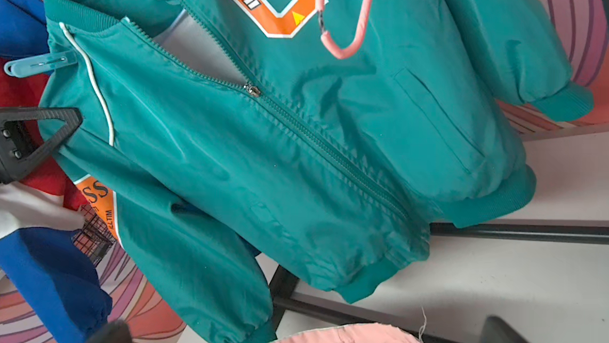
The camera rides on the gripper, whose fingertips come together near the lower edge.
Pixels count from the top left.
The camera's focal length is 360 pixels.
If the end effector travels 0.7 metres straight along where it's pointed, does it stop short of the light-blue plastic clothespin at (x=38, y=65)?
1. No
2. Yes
1.
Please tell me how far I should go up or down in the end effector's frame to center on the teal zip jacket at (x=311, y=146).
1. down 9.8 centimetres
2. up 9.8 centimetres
1.
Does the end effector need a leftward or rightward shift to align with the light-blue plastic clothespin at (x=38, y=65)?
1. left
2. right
1.
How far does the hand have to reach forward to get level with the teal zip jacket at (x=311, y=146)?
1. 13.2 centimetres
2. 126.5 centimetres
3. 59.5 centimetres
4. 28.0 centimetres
4.
